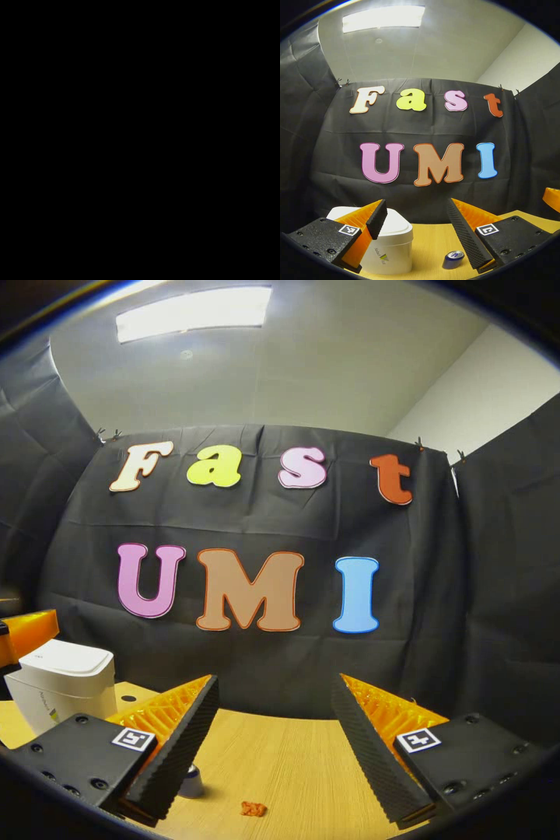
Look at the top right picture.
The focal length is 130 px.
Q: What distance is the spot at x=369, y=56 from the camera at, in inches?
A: Approximately 59in.
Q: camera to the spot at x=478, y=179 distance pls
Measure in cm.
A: The spot at x=478, y=179 sits about 69cm away.
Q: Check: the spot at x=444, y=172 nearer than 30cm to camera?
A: No.
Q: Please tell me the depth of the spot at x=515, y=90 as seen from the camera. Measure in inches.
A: Looks like 41in.
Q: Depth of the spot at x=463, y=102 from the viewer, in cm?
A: The depth is 86cm.
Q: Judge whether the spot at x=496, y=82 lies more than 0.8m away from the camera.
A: Yes.
